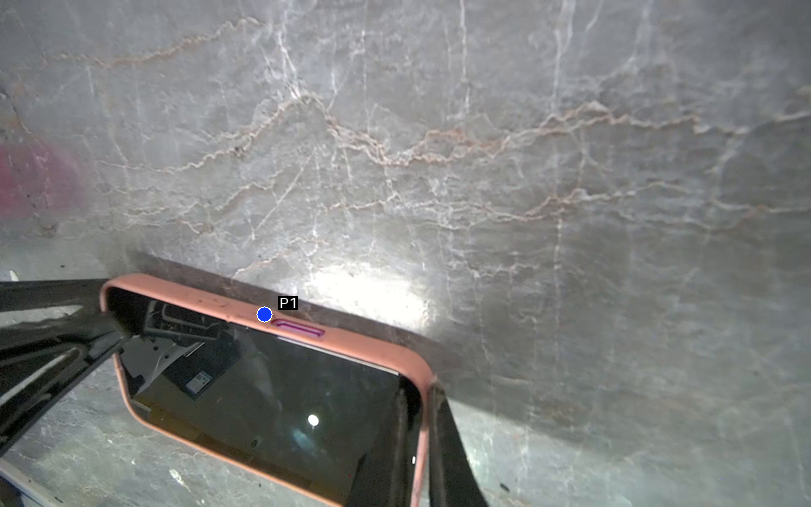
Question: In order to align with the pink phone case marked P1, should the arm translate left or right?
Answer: left

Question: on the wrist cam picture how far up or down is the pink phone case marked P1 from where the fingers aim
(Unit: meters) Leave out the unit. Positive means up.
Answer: 0.013

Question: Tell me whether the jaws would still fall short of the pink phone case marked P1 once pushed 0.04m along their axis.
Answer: Nope.

